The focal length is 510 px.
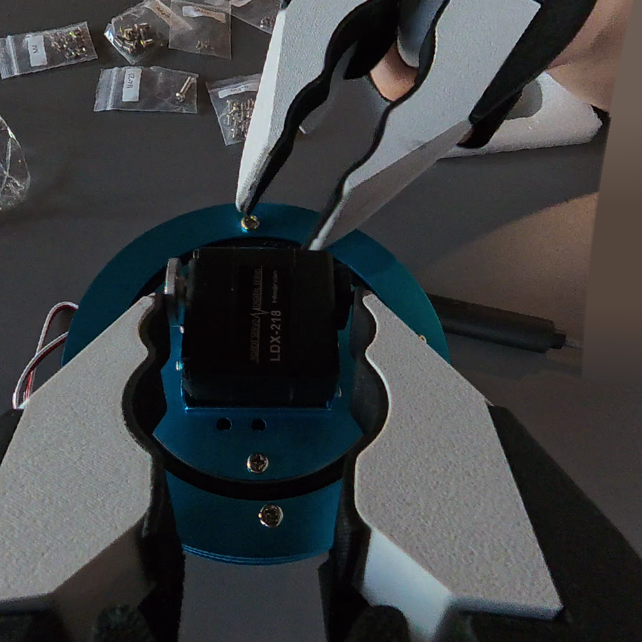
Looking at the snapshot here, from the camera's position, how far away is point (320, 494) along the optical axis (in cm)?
14.0

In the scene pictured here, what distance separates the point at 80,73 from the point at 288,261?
270mm

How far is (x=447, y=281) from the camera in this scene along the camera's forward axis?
0.278 metres

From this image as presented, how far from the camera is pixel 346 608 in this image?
186 millimetres

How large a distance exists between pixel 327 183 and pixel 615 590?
262 millimetres

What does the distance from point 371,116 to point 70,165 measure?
0.186m

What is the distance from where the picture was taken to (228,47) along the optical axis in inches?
13.70

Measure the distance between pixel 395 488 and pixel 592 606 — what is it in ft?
0.088

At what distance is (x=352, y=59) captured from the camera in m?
0.199

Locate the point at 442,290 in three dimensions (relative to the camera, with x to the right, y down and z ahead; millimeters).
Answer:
(61, -15, 274)

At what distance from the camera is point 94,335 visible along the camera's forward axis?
0.153 m

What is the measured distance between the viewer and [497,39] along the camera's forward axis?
0.560 feet

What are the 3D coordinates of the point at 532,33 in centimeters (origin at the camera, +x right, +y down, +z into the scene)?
(6.4, -8.9, 17.1)

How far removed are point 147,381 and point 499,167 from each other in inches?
11.23

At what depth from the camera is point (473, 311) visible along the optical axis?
0.255 metres

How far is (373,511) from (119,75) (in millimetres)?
335

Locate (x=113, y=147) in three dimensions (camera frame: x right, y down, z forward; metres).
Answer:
(-0.124, -0.102, 0.292)

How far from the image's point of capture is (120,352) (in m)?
0.103
